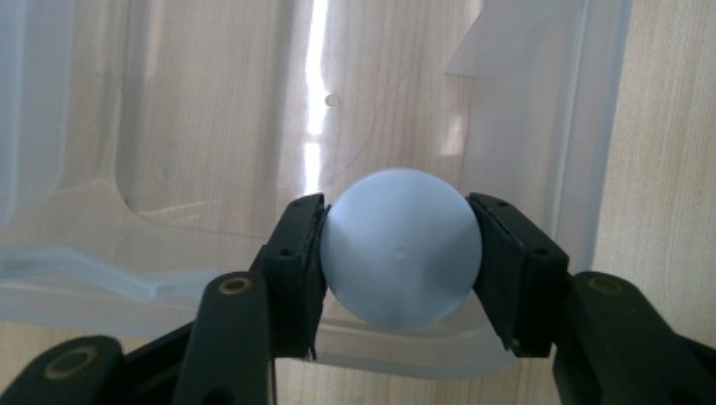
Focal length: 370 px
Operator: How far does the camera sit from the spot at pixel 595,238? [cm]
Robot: 17.9 cm
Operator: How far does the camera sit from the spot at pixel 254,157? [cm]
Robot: 18.4 cm
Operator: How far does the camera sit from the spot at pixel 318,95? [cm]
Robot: 18.0 cm
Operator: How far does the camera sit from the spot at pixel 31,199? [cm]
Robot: 19.1 cm
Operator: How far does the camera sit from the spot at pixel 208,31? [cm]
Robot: 18.0 cm
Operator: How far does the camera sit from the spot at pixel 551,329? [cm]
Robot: 7.4 cm
